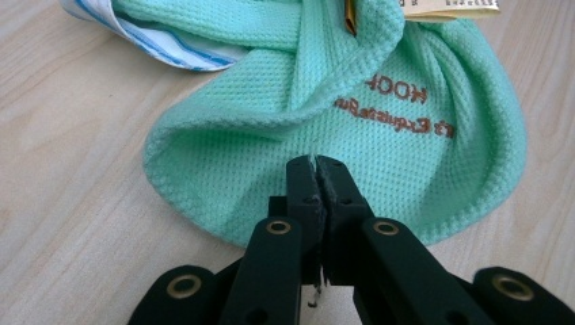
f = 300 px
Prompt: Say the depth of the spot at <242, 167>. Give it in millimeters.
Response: 95 millimetres.

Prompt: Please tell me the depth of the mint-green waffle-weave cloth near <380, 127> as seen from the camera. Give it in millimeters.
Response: 126 millimetres.

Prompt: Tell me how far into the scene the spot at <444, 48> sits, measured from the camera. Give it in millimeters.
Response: 131 millimetres.

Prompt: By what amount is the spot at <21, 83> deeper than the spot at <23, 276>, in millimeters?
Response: 20 millimetres.

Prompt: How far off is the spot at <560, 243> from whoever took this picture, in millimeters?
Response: 123 millimetres.

